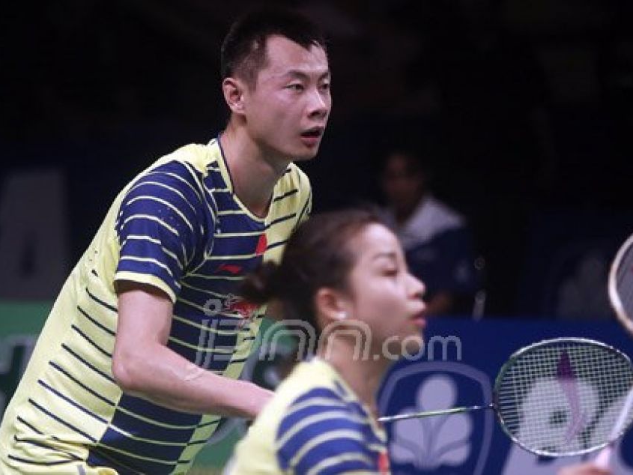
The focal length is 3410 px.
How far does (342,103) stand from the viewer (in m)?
22.2

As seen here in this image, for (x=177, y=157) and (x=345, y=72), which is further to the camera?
(x=345, y=72)

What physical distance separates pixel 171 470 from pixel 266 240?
66 cm

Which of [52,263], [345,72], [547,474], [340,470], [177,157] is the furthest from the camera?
[345,72]

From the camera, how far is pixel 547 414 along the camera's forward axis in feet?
32.1

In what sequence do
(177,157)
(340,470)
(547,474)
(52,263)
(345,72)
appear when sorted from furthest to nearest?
1. (345,72)
2. (52,263)
3. (547,474)
4. (177,157)
5. (340,470)

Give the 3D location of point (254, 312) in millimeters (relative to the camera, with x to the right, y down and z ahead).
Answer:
(-163, 196, 8954)

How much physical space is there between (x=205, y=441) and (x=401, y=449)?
512 centimetres

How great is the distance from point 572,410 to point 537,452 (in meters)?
1.50

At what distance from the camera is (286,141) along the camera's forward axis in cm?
870

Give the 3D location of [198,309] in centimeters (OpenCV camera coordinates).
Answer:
(-30, 18, 863)

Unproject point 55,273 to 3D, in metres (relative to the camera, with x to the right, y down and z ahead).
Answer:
(-1.40, 0.19, 18.24)

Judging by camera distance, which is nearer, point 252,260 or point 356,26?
point 252,260

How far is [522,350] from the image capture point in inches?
344

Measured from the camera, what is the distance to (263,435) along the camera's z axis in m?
6.84

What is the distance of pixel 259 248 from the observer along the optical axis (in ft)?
29.1

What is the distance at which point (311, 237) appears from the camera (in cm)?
735

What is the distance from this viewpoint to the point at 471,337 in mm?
14076

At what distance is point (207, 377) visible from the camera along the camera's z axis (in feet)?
26.0

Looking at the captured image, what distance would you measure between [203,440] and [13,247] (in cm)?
948

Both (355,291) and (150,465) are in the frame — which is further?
(150,465)

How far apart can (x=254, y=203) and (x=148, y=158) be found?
953 cm

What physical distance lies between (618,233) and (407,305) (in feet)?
31.9
